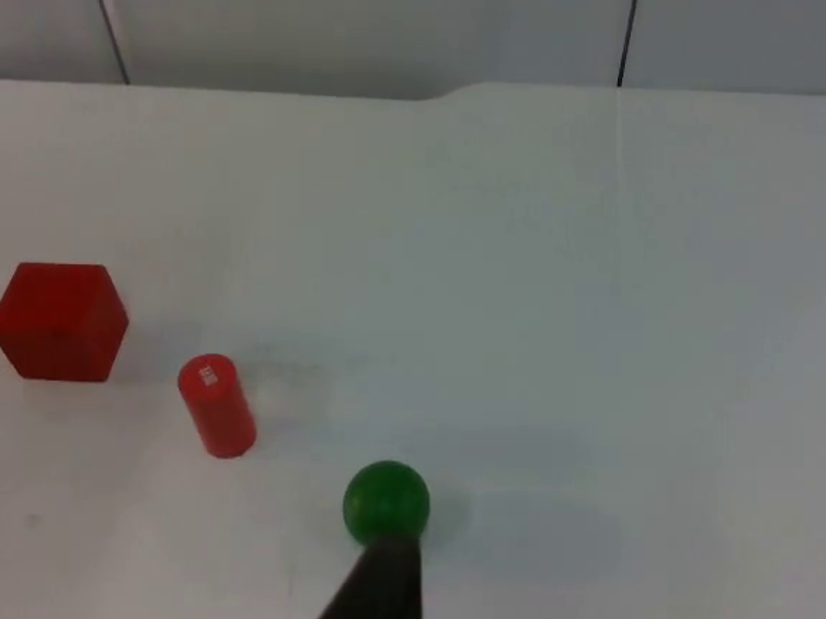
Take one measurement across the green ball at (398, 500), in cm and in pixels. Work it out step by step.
Real size ≈ 4.4 cm
Opposite edges: (342, 506), (430, 498)
Size in the image = sqrt((430 - 342)^2 + (506 - 498)^2) = 88 px
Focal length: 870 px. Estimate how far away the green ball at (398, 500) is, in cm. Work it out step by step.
Distance from the camera = focal length * real size / size in the image = 870 * 4.4 / 88 = 43.5 cm
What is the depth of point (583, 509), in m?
0.46
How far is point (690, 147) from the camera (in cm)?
65.6
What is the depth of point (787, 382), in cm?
51.8
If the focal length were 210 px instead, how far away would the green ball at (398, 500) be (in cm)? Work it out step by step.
Distance from the camera = focal length * real size / size in the image = 210 * 4.4 / 88 = 10.5 cm
